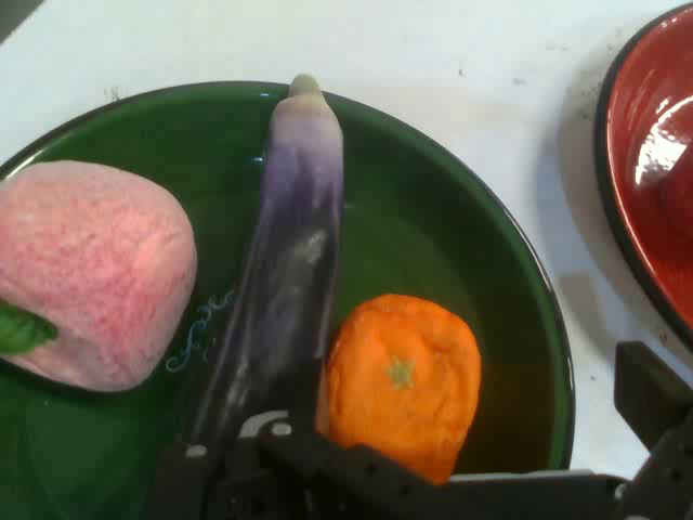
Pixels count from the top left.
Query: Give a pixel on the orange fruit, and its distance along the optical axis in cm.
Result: [403, 379], 19.8 cm
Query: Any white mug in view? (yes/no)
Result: no
